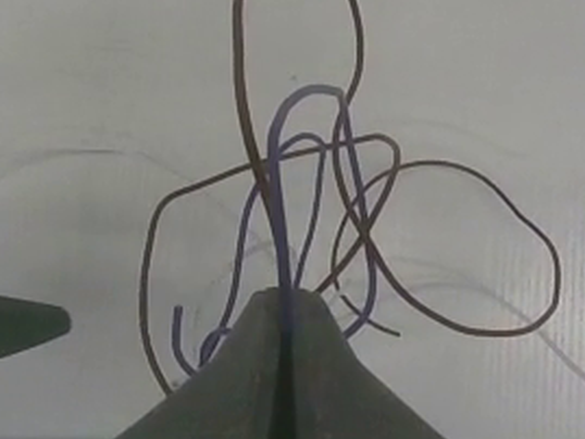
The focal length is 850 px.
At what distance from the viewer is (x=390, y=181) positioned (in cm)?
35.9

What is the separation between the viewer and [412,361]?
35.2cm

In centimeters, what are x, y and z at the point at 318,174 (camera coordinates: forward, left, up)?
(36.6, -1.1, 1.9)

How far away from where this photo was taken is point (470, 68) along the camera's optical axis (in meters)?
0.36

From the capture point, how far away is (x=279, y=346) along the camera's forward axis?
4.47 inches

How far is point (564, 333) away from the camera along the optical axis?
34.2cm

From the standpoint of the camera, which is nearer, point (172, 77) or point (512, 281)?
point (512, 281)

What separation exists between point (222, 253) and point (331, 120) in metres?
0.07

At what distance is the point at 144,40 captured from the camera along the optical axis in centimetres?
38.5

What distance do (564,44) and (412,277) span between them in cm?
11.5

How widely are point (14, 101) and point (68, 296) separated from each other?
0.10 m

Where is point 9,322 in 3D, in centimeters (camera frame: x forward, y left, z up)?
(26.3, 8.8, -3.2)

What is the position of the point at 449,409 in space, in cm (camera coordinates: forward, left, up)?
(34.8, -6.4, -7.8)

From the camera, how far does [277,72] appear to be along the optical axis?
0.37m

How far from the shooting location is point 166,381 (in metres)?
0.37

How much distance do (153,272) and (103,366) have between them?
47mm

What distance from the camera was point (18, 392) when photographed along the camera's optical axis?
382 millimetres

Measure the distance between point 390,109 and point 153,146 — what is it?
10.6cm

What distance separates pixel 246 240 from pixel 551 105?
0.458 feet

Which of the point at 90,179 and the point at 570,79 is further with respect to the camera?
the point at 90,179

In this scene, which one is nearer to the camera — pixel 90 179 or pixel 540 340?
pixel 540 340
